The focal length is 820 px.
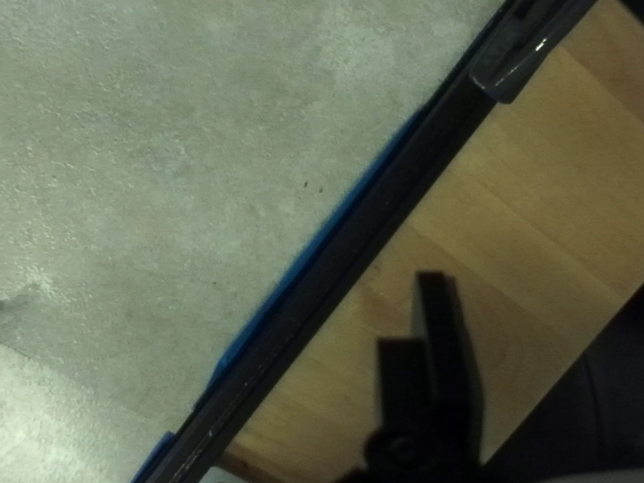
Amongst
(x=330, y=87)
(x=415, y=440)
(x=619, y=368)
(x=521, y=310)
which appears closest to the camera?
(x=415, y=440)

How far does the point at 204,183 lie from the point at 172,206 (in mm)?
17

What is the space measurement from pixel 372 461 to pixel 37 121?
279 millimetres

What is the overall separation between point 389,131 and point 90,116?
0.13 m

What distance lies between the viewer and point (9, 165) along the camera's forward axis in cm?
34.6

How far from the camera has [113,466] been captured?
15.75 inches

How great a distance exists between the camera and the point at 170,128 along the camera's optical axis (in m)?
0.35

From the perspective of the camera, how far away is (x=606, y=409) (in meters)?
1.37

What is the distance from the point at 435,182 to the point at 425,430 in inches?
11.16

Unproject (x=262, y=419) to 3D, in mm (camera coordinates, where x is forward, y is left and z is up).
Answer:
(410, 30, -90)

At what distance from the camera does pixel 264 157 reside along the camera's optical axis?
36.2 centimetres

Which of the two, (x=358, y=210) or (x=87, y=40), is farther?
(x=358, y=210)

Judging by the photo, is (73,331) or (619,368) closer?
(73,331)

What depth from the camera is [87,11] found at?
13.03 inches

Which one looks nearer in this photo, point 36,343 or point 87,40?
point 87,40

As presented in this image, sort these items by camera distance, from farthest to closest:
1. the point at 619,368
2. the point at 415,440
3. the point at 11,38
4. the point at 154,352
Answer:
the point at 619,368 > the point at 154,352 > the point at 11,38 > the point at 415,440

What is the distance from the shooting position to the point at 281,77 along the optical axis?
352mm

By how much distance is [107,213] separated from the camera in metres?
0.36

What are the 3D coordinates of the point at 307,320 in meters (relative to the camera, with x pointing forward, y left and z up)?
(0.373, 0.006, -0.036)

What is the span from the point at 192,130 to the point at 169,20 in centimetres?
4.6

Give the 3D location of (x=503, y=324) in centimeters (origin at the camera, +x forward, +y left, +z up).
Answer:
(41.4, -9.3, -4.3)

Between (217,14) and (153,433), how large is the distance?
199 millimetres

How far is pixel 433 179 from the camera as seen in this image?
36.0 centimetres
